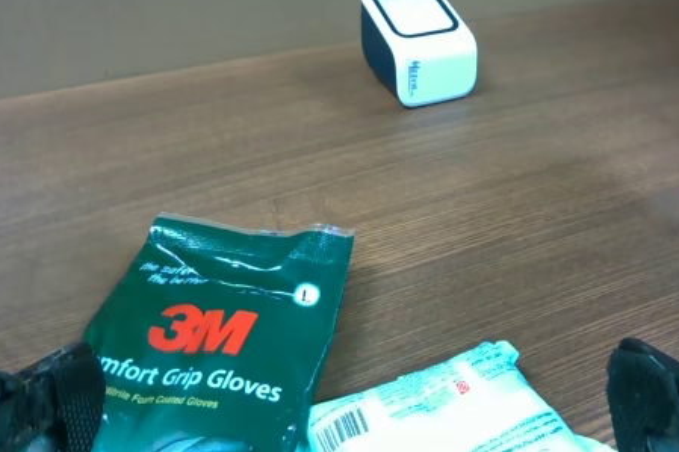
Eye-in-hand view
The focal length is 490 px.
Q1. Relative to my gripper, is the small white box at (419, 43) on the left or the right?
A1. right

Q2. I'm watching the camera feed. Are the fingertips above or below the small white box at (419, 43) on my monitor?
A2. below

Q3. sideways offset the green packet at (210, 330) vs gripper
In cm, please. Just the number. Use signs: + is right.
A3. -7.8

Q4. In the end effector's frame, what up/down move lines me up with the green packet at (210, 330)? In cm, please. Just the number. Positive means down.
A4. 10.8

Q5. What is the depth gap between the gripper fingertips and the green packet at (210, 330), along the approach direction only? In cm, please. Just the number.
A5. 13.2

